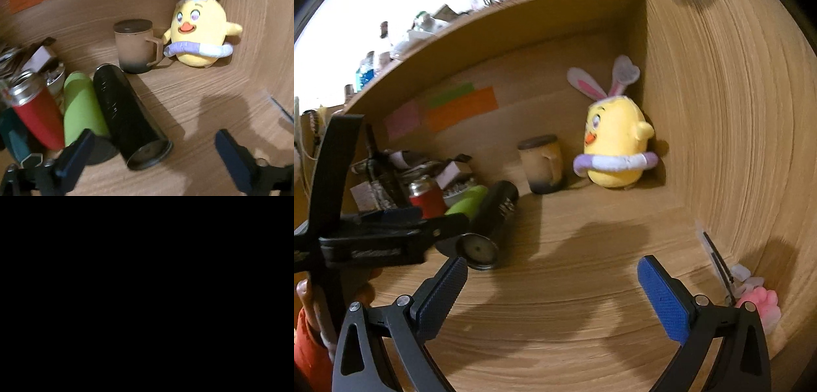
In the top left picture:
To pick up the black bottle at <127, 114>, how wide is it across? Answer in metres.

0.056 m

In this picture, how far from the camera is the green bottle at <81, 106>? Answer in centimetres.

19.4 cm

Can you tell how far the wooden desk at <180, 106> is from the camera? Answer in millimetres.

279 mm

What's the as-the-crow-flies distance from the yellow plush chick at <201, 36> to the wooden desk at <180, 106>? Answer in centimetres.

15.9 cm

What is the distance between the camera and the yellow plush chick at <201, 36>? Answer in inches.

12.2 in

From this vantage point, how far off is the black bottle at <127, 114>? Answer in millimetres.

188 mm

